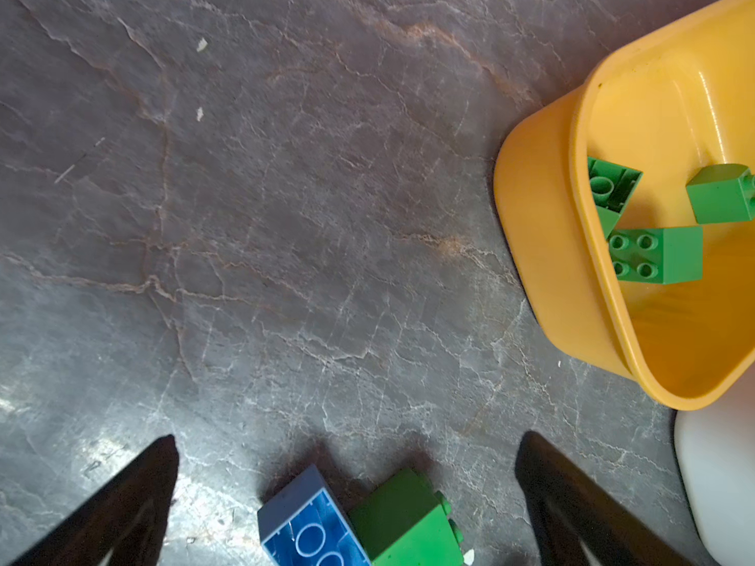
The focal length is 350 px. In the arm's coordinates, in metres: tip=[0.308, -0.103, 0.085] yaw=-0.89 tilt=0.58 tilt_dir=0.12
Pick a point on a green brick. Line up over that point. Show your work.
Green brick: at (402, 524)
Where the gripper would land: (290, 372)
Error right in the image: about 0.046 m
Error up in the image: about -0.062 m
Image right, in the arm's axes = (cos(yaw), sin(yaw)) = (cos(-0.89), sin(-0.89)) = (0.629, -0.777)
Image up, in the arm's axes = (-sin(yaw), cos(yaw)) = (0.777, 0.629)
Move = error right * image right + error up * image up = 0.046 * (0.629, -0.777) + (-0.062) * (0.777, 0.629) = (-0.019, -0.075) m
New position = tip + move = (0.308, -0.103) + (-0.019, -0.075) = (0.289, -0.178) m
Distance to move = sqrt((-0.019)^2 + (-0.075)^2) = 0.077 m
Lined up already (within 0.02 m)? 0.077 >= 0.02, so no
